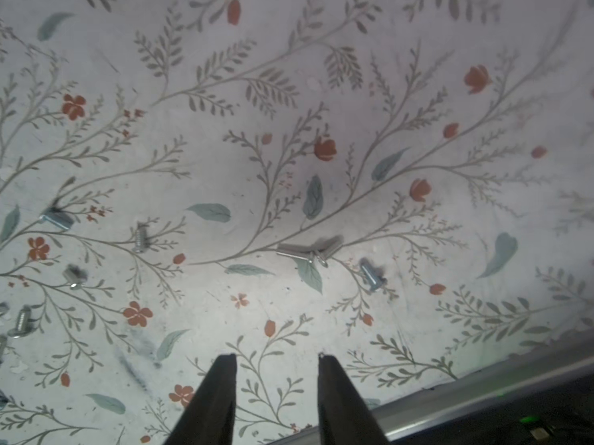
the short screw located at (21, 329) forward separation from the fingertips along the tool axis: 7 cm
the short screw located at (21, 329) sideways correction: Left by 17 cm
